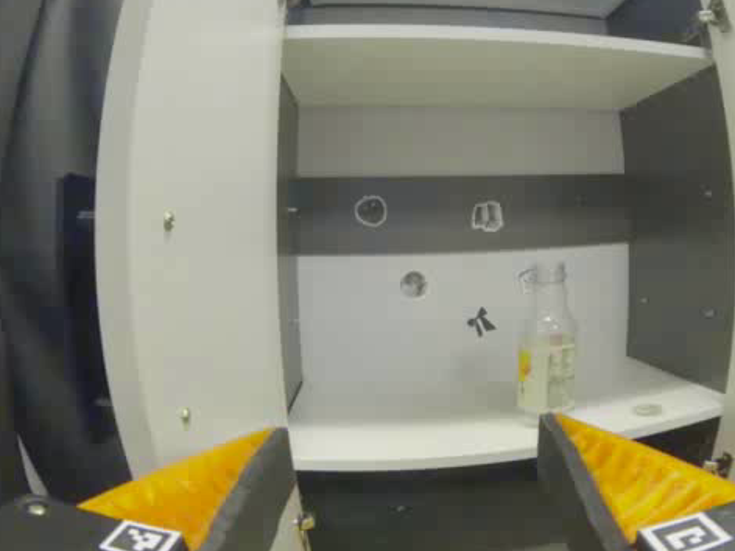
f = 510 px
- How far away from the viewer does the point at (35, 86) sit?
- About 253 mm
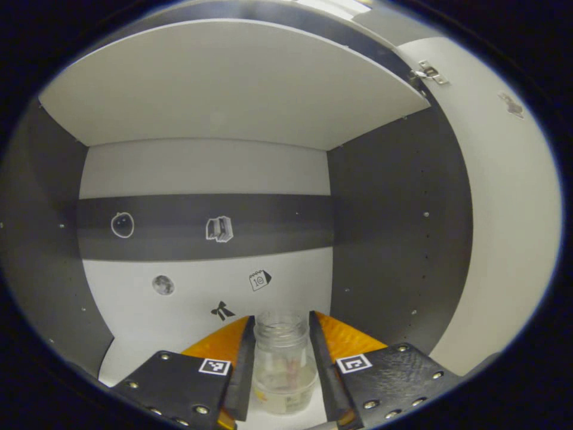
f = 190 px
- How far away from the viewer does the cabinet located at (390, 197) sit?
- About 261 mm
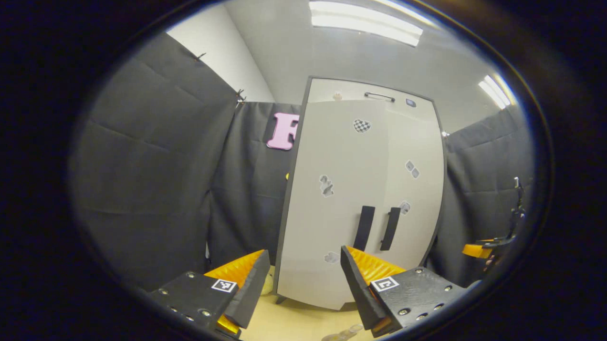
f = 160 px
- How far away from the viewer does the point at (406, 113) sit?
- About 388 mm
